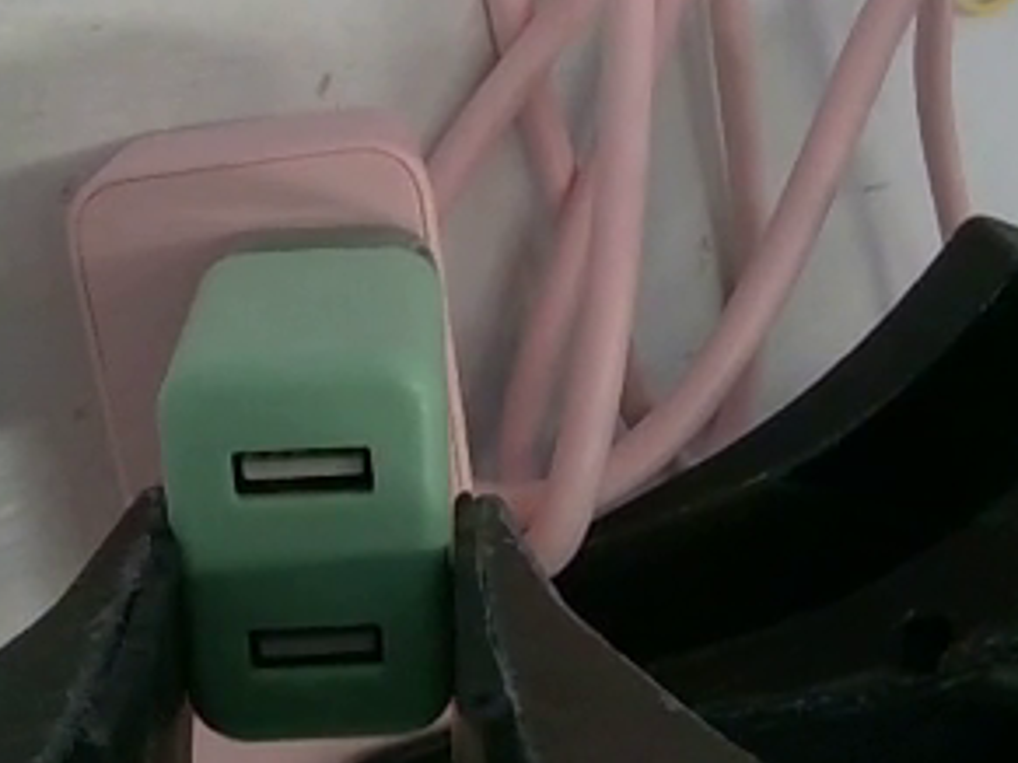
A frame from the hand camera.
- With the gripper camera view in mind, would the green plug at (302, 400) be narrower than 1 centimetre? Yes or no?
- No.
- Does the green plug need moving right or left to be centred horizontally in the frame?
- Right.
